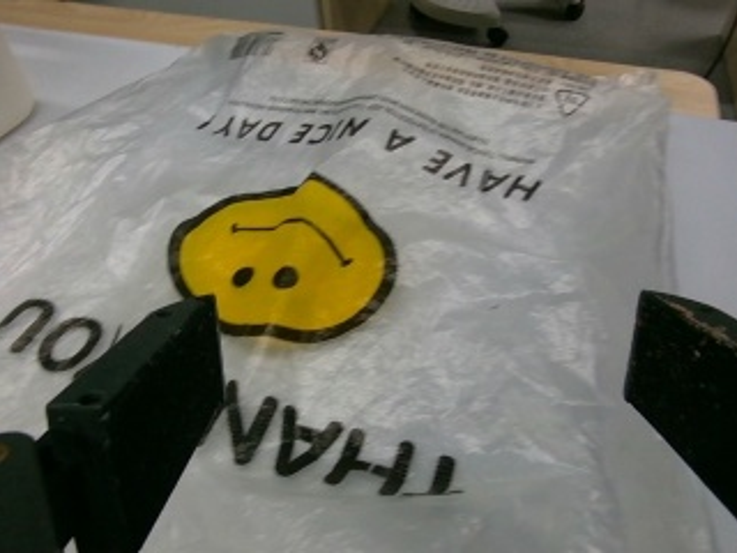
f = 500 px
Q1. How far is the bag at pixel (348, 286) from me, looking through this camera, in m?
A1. 0.219

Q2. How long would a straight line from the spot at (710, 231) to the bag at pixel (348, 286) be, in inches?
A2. 7.0

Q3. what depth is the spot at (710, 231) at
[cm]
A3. 23.9

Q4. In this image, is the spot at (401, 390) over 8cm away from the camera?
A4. Yes

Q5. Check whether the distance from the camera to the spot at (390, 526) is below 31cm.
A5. Yes

